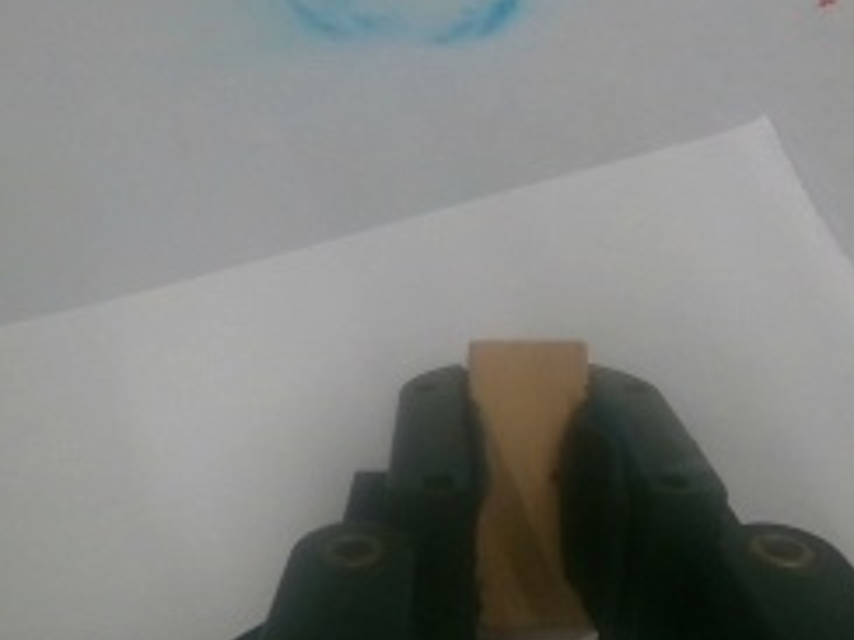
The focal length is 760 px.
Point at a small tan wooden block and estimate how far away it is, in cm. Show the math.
Location: (530, 477)
Endpoints: (528, 340), (528, 638)
Apparent size = 638 − 340 = 298 px
Actual size ≈ 3.8 cm
Depth = focal length × actual size / apparent size = 760 × 3.8 / 298 = 9.7 cm
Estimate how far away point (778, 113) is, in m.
0.141
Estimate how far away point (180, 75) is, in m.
0.142
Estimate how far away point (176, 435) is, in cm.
11.5
